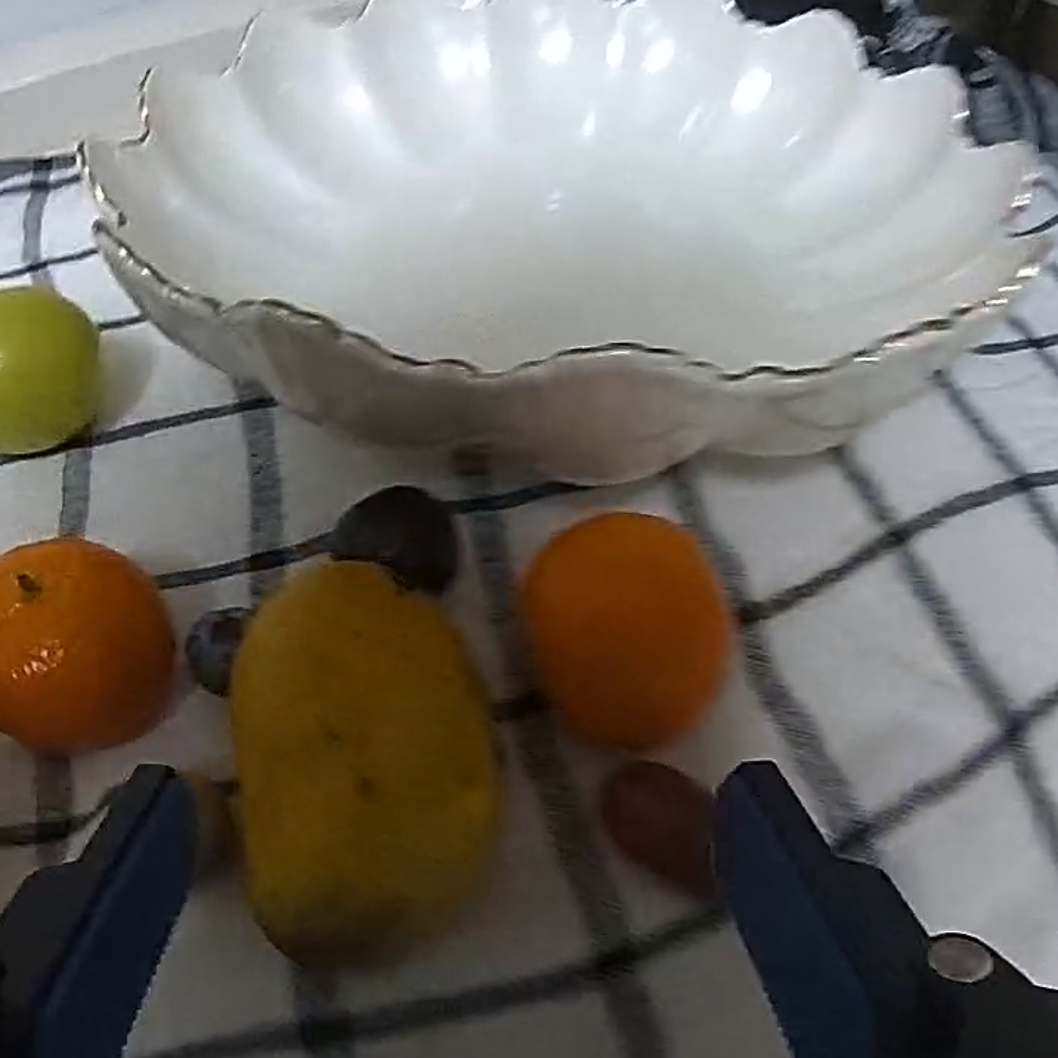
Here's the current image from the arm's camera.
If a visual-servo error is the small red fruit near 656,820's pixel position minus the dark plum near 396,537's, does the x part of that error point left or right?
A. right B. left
A
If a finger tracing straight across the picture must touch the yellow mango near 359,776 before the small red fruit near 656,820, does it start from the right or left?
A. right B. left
B
